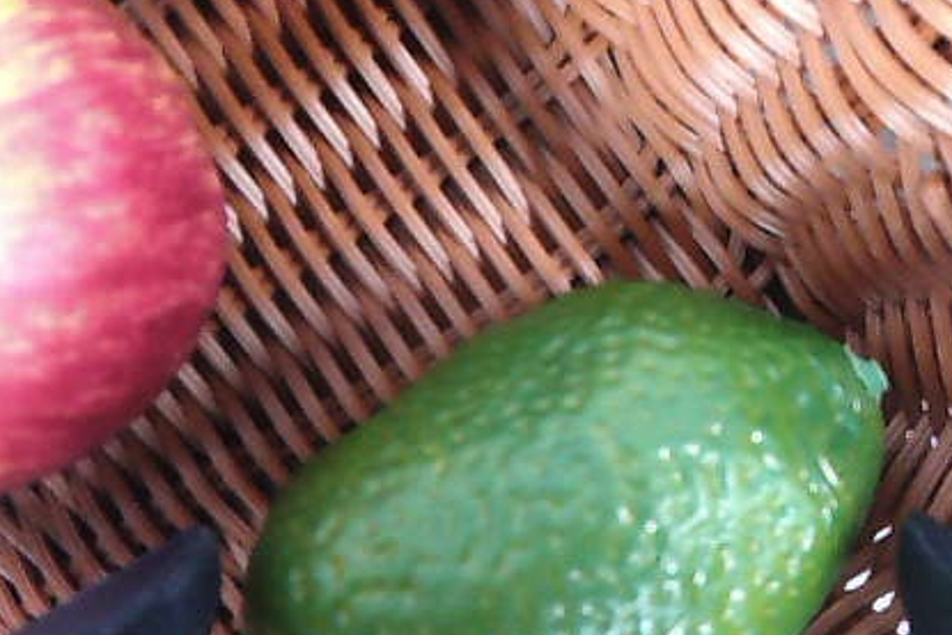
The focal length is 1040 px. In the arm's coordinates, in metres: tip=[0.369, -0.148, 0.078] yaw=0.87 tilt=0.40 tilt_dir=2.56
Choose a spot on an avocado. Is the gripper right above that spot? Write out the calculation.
Avocado: at (570, 530)
Going straight down, the gripper lands at: (571, 549)
Error right in the image ≈ 0.000 m
Error up in the image ≈ 0.004 m
Image right, in the arm's axes = (cos(yaw), sin(yaw)) = (cos(0.87), sin(0.87)) = (0.645, 0.764)
Image up, in the arm's axes = (-sin(yaw), cos(yaw)) = (-0.764, 0.645)
Move = error right × image right + error up × image up = 0.000 × (0.645, 0.764) + 0.004 × (-0.764, 0.645) = (-0.003, 0.003) m
New position = tip + move = (0.369, -0.148) + (-0.003, 0.003) = (0.366, -0.145) m
Length of the move = √((-0.003)² + 0.003²) = 0.004 m
Lined up (within 0.02 m)? 0.004 < 0.02, so yes
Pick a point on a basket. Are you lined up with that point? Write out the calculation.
Basket: at (730, 49)
Going straight down, the gripper lands at: (571, 549)
Error right in the image ≈ 0.021 m
Error up in the image ≈ 0.064 m
Image right, in the arm's axes = (cos(yaw), sin(yaw)) = (cos(0.87), sin(0.87)) = (0.645, 0.764)
Image up, in the arm's axes = (-sin(yaw), cos(yaw)) = (-0.764, 0.645)
Move = error right × image right + error up × image up = 0.021 × (0.645, 0.764) + 0.064 × (-0.764, 0.645) = (-0.035, 0.057) m
New position = tip + move = (0.369, -0.148) + (-0.035, 0.057) = (0.334, -0.091) m
Length of the move = √((-0.035)² + 0.057²) = 0.067 m
Lined up (within 0.02 m)? 0.067 ≥ 0.02, so no
